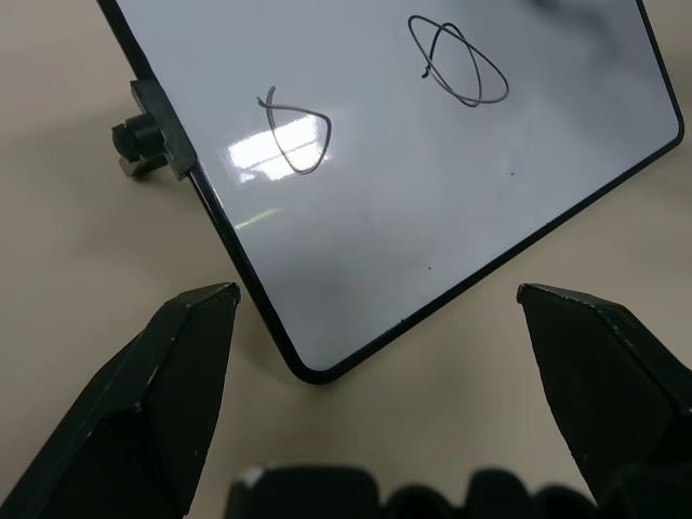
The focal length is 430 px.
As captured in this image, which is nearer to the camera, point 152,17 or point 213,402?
point 213,402

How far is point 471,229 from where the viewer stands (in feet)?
0.619

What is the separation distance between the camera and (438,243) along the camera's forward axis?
0.181m

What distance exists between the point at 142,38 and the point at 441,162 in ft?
0.398

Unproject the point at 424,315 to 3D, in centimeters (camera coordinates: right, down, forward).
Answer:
(3.2, 2.2, 17.6)

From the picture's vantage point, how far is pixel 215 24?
149 mm

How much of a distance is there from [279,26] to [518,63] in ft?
0.388

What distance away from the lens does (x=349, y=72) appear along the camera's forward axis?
16.9 centimetres

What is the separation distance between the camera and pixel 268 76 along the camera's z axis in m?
0.156

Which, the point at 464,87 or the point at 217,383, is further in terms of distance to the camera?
the point at 464,87

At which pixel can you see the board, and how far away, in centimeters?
[431, 184], 18.2 centimeters

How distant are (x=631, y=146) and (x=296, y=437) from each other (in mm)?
234

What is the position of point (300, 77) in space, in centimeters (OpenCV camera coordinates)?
(-1.7, -7.0, 16.1)

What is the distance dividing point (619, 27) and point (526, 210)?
133mm

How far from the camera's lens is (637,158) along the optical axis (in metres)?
0.239

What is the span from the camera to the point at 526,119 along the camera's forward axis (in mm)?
205

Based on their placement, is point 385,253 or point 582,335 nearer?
point 582,335

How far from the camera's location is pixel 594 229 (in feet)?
0.708
